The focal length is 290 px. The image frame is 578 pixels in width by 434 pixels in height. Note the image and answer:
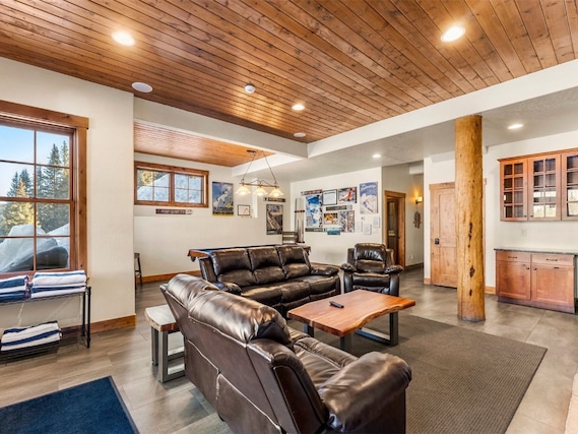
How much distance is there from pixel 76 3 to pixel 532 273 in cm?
641

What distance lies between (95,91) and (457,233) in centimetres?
500

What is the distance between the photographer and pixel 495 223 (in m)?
5.40

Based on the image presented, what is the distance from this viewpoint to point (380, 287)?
14.4 feet

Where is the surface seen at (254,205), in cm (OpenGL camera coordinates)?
(-107, 34, -877)

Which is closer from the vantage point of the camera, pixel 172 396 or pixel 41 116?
pixel 172 396

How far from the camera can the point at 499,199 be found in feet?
17.5

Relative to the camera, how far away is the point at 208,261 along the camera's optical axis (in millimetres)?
3982

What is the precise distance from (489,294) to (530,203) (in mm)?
1753

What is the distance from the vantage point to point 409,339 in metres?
3.25

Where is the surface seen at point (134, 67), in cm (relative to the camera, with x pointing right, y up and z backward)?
(-168, 162, -307)

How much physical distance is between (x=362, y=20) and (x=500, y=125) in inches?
121

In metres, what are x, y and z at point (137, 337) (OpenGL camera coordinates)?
(-1.76, -1.40, -3.27)

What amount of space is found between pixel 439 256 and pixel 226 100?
513 cm

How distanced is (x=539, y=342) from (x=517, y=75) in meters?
3.00

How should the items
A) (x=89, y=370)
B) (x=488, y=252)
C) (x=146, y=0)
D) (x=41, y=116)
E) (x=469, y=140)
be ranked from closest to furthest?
1. (x=146, y=0)
2. (x=89, y=370)
3. (x=41, y=116)
4. (x=469, y=140)
5. (x=488, y=252)

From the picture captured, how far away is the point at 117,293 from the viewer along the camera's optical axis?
3533 millimetres

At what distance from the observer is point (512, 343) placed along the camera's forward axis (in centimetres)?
317

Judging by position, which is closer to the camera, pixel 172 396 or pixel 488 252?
pixel 172 396

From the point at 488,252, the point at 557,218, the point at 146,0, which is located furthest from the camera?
the point at 488,252

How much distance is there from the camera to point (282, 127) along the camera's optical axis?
5.15 m

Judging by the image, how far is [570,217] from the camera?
4541mm

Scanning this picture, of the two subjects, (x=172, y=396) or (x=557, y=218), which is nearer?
(x=172, y=396)
